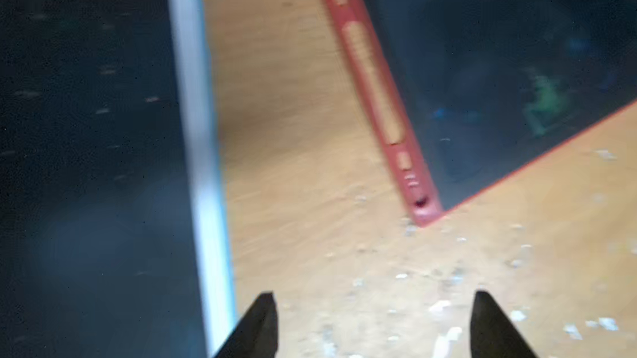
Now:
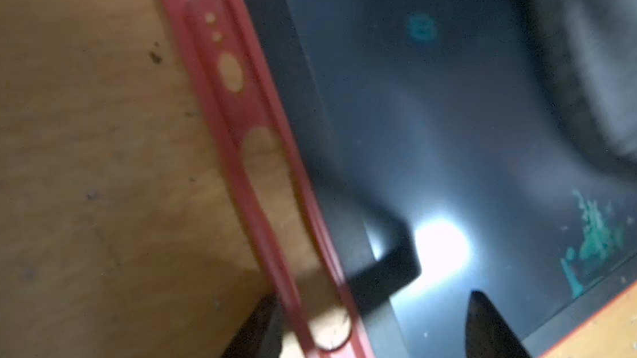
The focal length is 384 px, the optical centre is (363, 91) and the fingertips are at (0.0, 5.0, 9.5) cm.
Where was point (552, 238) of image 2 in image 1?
[516, 96]
